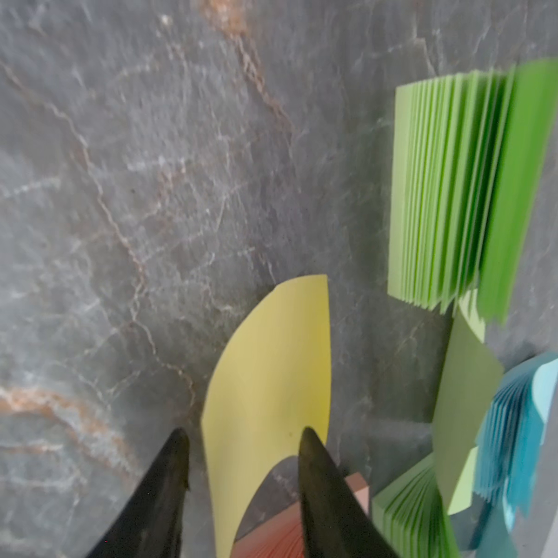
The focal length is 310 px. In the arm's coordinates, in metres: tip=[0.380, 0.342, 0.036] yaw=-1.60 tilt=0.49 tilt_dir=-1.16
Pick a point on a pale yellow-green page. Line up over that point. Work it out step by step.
Pale yellow-green page: at (269, 386)
Going straight down, the gripper lands at: (219, 410)
Offset right in the picture ≈ 0.020 m
Offset up in the picture ≈ 0.005 m
Picture right, in the arm's axes = (cos(yaw), sin(yaw)) = (cos(-1.60), sin(-1.60)) = (-0.029, -1.000)
Picture up, in the arm's axes = (-sin(yaw), cos(yaw)) = (1.000, -0.029)
Move = offset right × picture right + offset up × picture up = 0.020 × (-0.029, -1.000) + 0.005 × (1.000, -0.029) = (0.004, -0.020) m
New position = tip + move = (0.380, 0.342) + (0.004, -0.020) = (0.384, 0.322) m
Distance to move = √(0.004² + (-0.020)²) = 0.02040 m
Lined up before the move (within 0.02 m)? 0.02040 ≥ 0.02, so no
